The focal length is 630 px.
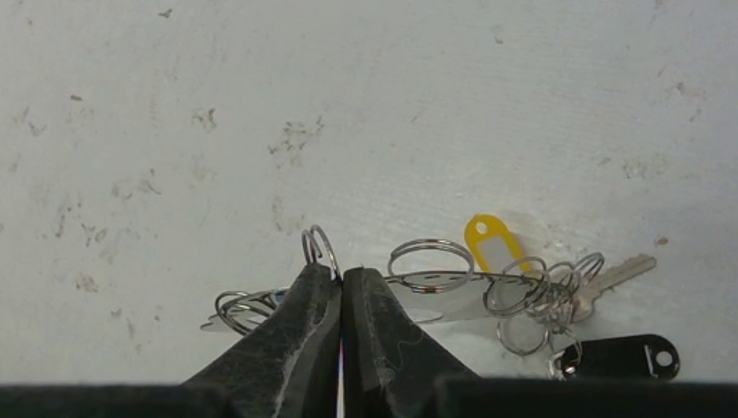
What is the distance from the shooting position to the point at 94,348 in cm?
39.1

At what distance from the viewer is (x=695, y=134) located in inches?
11.43

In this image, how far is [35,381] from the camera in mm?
403

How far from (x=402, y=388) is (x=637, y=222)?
0.246m

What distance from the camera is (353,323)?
0.356 ft

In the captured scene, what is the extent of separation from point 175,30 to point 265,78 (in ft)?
0.296

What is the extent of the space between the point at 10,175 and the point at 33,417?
494 mm

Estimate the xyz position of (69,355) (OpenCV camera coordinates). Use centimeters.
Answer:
(-19.2, 9.4, 39.7)

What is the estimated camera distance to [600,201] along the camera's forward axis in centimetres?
29.9

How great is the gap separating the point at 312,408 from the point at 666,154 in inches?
10.18

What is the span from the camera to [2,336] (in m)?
0.423

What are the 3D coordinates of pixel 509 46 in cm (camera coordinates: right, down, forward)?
(7.5, -8.6, 33.4)

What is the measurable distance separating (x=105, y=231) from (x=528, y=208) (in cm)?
27.2

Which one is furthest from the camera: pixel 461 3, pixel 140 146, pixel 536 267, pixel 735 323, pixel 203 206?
pixel 140 146

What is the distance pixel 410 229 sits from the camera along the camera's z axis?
331mm

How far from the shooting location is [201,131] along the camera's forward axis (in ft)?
1.308

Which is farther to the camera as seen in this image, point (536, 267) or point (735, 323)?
point (536, 267)

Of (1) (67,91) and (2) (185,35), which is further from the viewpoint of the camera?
(1) (67,91)

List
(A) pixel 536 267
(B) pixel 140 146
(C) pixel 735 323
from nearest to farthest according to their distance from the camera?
1. (C) pixel 735 323
2. (A) pixel 536 267
3. (B) pixel 140 146

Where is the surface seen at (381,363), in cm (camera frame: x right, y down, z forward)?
(0.2, 2.1, 8.7)

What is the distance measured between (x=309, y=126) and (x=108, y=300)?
0.171 m

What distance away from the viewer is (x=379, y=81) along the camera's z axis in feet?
1.177

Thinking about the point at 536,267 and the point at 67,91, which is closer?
the point at 536,267
